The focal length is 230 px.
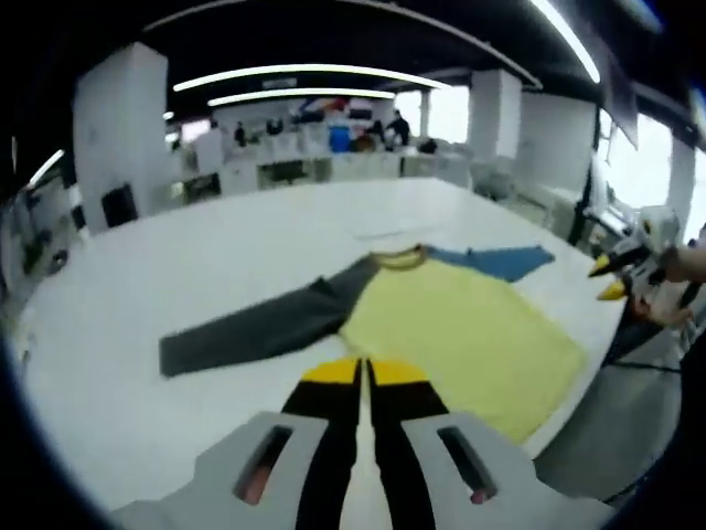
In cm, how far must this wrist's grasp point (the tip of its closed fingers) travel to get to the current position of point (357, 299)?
26.4

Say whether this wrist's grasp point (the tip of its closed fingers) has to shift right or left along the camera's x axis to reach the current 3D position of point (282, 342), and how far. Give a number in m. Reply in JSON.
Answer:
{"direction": "left", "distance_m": 0.110}

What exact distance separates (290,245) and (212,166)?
2064 millimetres

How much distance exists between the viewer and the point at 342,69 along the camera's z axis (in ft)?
12.421

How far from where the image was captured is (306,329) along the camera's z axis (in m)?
0.327

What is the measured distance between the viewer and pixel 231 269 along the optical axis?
454 millimetres

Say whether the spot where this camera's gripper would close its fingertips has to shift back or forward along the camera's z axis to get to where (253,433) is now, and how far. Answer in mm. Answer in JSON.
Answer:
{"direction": "back", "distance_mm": 82}

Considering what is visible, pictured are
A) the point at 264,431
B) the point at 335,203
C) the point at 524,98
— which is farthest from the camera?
the point at 524,98

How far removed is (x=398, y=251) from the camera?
21.44 inches

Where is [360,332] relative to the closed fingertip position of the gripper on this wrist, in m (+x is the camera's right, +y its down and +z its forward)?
(0.000, 0.057, 0.200)

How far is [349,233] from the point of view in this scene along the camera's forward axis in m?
0.619

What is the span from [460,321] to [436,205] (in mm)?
606

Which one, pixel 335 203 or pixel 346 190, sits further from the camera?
pixel 346 190

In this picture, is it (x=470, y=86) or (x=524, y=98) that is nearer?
(x=524, y=98)

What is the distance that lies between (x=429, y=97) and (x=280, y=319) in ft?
20.409

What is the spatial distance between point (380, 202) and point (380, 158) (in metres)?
1.815

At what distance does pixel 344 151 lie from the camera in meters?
2.423

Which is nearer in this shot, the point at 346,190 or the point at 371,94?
the point at 346,190

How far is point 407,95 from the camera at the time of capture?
16.724ft

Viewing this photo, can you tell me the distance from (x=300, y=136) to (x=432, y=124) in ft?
13.614

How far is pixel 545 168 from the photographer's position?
3229 mm

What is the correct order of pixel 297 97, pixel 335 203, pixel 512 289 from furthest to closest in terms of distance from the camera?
pixel 297 97 → pixel 335 203 → pixel 512 289

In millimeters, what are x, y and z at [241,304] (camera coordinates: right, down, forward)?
(-212, 81, 367)

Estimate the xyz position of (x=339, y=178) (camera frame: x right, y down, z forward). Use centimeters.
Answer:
(-24.5, -84.5, 239.5)

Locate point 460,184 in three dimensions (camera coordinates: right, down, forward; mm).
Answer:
(1135, -841, 2458)

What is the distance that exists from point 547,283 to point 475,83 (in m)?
4.763

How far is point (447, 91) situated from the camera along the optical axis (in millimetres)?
4178
